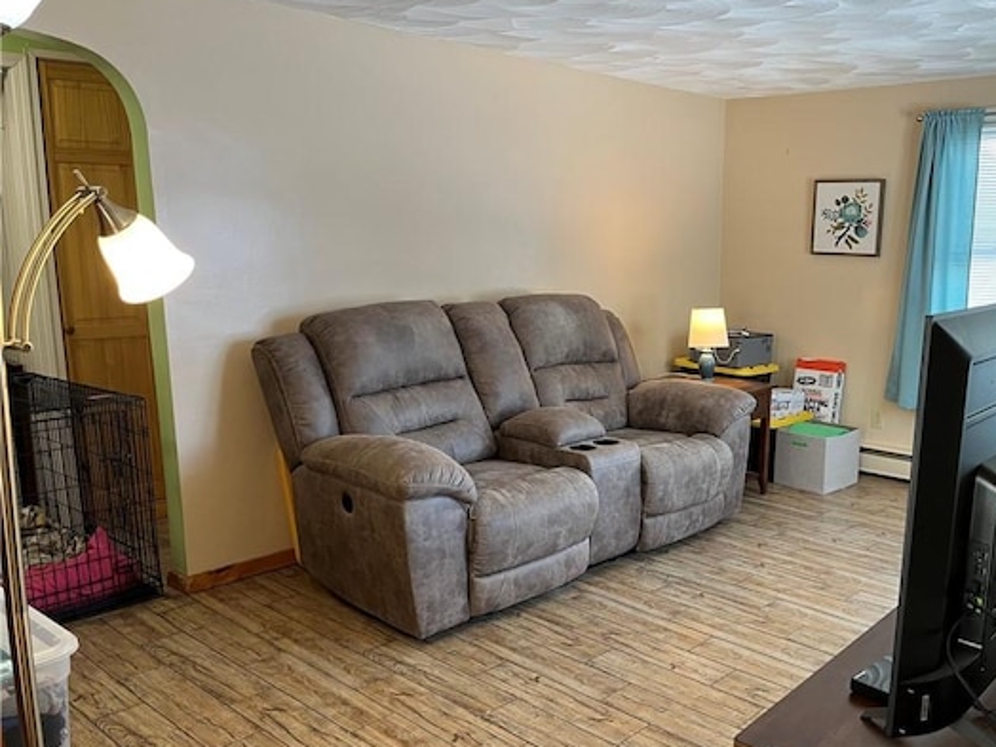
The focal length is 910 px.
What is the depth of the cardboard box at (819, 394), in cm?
549.6
